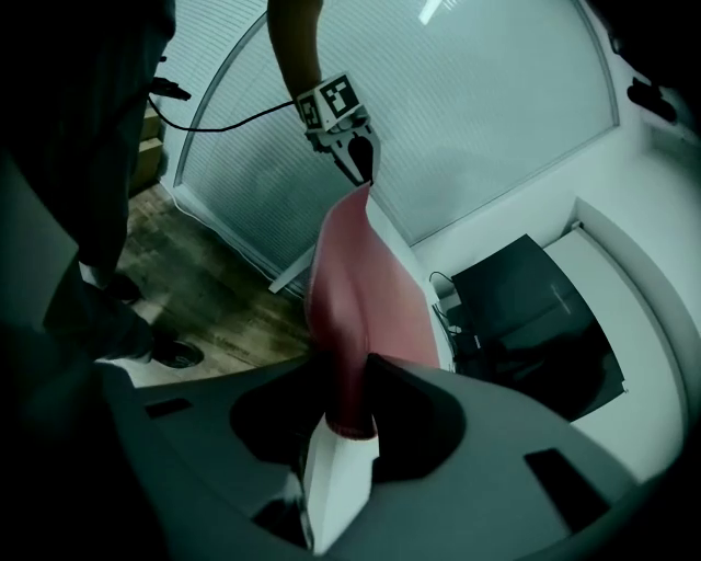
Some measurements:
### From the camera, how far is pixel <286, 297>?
Approximately 104.6 centimetres.

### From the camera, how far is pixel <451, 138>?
Approximately 43.3 centimetres.

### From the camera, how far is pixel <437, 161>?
Approximately 50.0 centimetres.

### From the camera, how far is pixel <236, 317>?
Approximately 74.2 centimetres.

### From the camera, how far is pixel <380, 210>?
Approximately 63.5 centimetres.

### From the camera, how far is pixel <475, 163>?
Approximately 47.5 centimetres.

